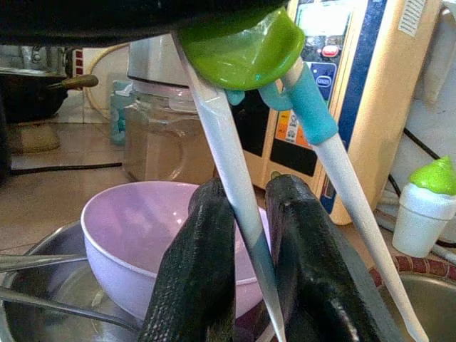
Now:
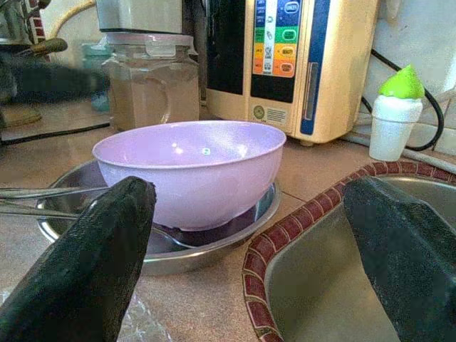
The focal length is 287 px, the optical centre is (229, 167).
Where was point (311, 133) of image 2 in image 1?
[329, 212]
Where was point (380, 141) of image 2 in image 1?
[407, 232]
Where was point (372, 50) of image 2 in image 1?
[405, 129]
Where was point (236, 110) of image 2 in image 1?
[253, 171]
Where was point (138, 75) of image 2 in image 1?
[156, 126]
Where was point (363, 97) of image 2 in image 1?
[390, 175]
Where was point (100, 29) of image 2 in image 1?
[129, 76]
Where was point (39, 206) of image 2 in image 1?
[6, 284]
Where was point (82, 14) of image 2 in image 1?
[120, 50]
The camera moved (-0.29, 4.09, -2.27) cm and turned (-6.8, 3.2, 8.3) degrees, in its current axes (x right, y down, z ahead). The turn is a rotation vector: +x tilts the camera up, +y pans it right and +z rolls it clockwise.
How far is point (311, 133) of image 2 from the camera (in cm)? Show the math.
In image 1: (329, 212)
Lens distortion: small
With the camera's turn undone = (329, 212) rotated by (6.8, -3.2, -8.3) degrees = (313, 164)
Parallax in y = 164 − 133 = 31 px
Pixels from centre = 164 − 167 = -3 px
Depth = (focal length × move down − pixels from centre × move ahead) ÷ parallax = (287 × 4.09 − (-3) × (-2.27)) ÷ 31 = (1173.83 − 6.81) ÷ 31 = 1167.02 ÷ 31 = 37.6 cm
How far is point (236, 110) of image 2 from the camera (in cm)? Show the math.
In image 1: (253, 171)
Lens distortion: small
With the camera's turn undone = (253, 171) rotated by (6.8, -3.2, -8.3) degrees = (235, 135)
Parallax in y = 135 − 110 = 25 px
Pixels from centre = 135 − 167 = -32 px
Depth = (focal length × move down − pixels from centre × move ahead) ÷ parallax = (287 × 4.09 − (-32) × (-2.27)) ÷ 25 = (1173.83 − 72.64) ÷ 25 = 1101.19 ÷ 25 = 44.0 cm
